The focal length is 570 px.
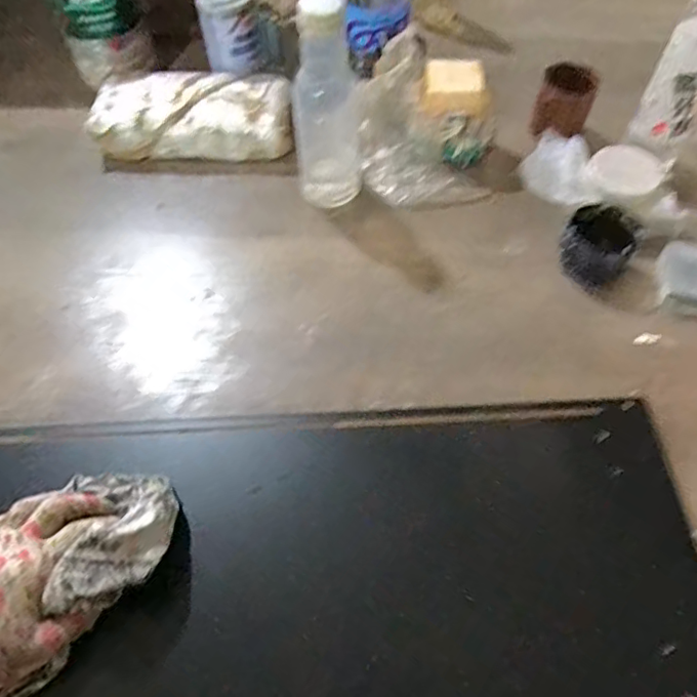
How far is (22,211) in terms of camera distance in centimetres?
70.8

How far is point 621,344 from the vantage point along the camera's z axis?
557mm

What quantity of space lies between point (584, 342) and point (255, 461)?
1.089 ft

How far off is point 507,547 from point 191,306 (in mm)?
378

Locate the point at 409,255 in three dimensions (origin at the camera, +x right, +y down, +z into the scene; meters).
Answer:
(0.066, -0.101, 0.626)

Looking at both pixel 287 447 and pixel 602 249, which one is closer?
pixel 287 447

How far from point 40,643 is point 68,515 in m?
0.083

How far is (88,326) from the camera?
560 millimetres

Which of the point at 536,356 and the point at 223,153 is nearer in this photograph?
the point at 536,356

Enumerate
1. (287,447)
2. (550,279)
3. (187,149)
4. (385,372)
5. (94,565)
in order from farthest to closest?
(187,149), (550,279), (385,372), (287,447), (94,565)

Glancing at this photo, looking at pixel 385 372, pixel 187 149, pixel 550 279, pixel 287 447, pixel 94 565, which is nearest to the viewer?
pixel 94 565

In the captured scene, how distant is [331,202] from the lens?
665 millimetres

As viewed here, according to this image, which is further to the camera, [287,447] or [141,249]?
[141,249]

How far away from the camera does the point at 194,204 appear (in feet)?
2.225

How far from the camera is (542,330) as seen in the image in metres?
0.568

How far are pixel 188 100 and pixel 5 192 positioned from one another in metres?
0.258

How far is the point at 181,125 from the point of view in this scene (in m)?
0.683

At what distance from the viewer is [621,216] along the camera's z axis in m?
0.578

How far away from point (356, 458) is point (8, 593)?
263 mm

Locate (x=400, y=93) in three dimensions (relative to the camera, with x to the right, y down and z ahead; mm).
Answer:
(60, -295, 666)

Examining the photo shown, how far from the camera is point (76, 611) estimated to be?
0.382m

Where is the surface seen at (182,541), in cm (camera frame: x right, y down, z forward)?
(-12.9, 15.1, 44.8)

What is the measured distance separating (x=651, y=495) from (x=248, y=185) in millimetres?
543
